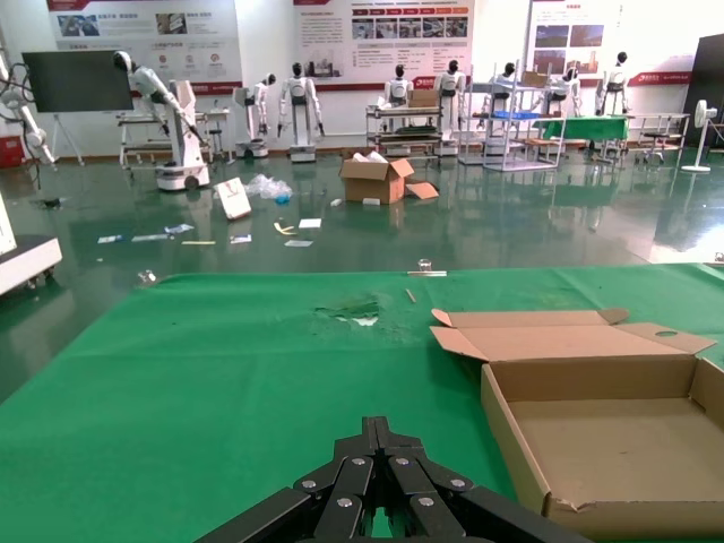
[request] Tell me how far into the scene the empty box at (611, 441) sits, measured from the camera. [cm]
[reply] 40.8 cm.
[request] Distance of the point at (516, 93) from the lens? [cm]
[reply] 483.6 cm.
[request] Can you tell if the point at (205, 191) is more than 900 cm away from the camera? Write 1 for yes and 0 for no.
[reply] 0
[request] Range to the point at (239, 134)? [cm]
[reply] 571.8 cm.
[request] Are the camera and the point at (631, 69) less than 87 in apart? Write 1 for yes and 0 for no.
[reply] 0
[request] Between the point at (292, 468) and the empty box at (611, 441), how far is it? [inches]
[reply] 11.6 in.
